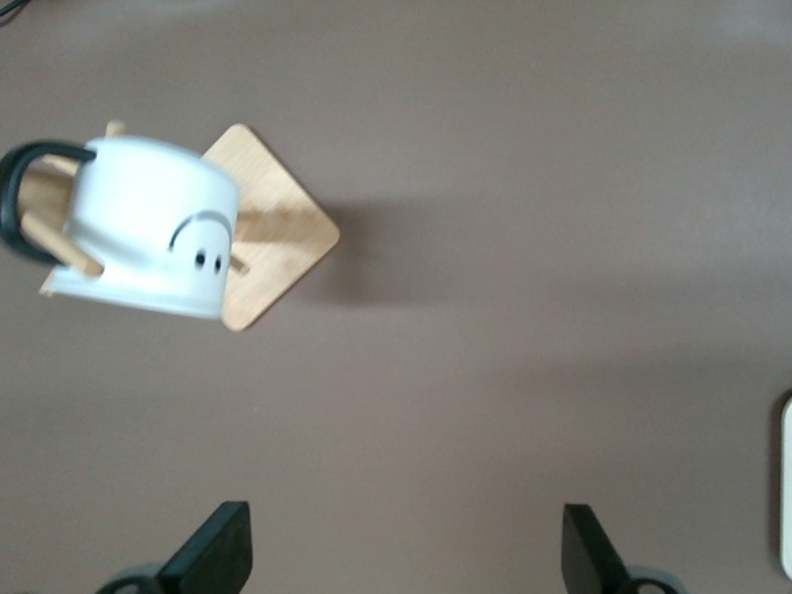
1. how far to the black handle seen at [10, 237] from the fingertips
24.8 cm
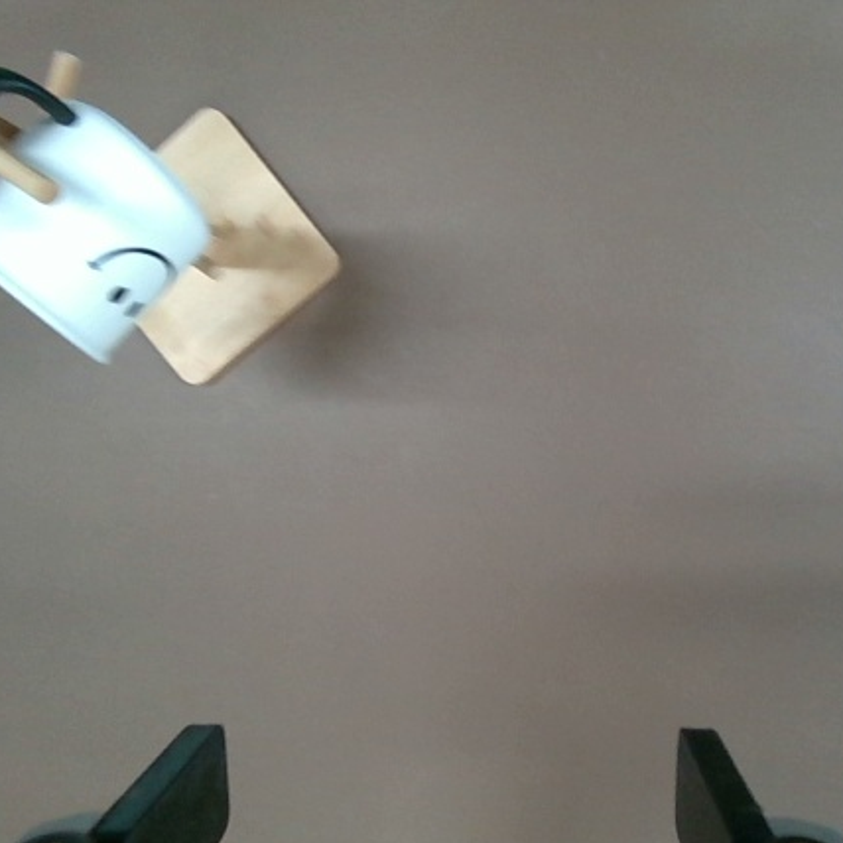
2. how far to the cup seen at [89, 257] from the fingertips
28.6 cm
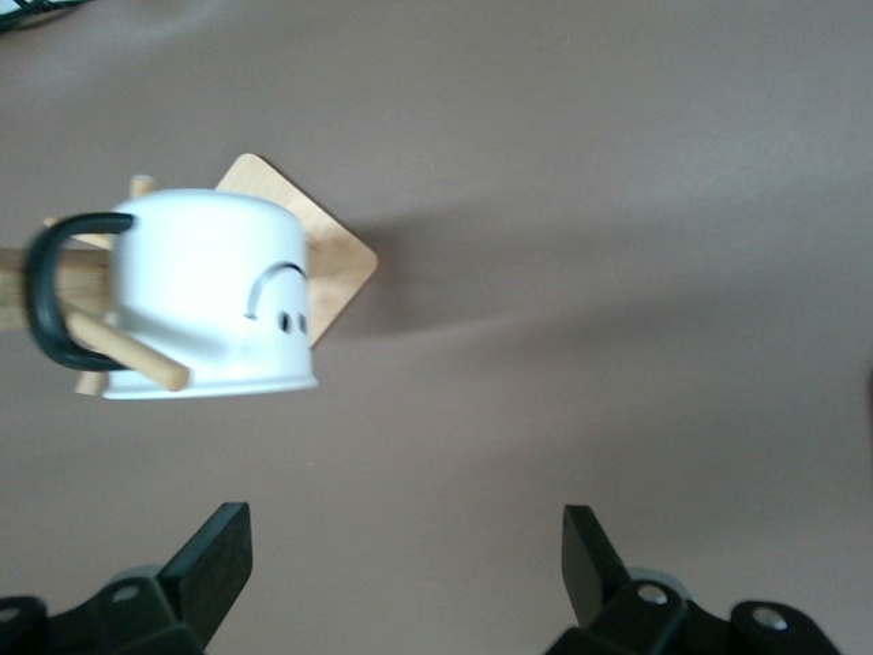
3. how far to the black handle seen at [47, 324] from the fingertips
15.6 cm
